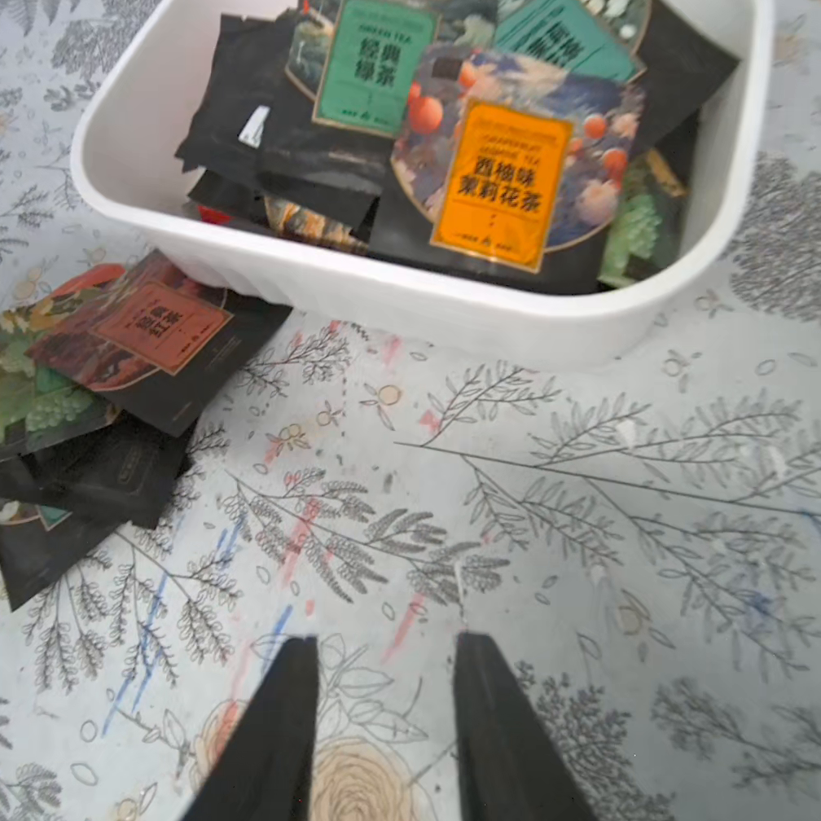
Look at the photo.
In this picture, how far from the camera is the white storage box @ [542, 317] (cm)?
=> 14.8 centimeters
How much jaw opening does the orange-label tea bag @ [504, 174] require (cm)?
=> 3.6 centimeters
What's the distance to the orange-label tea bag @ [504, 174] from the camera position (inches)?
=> 7.4 inches
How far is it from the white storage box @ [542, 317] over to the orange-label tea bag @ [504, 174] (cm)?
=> 6.2 centimeters
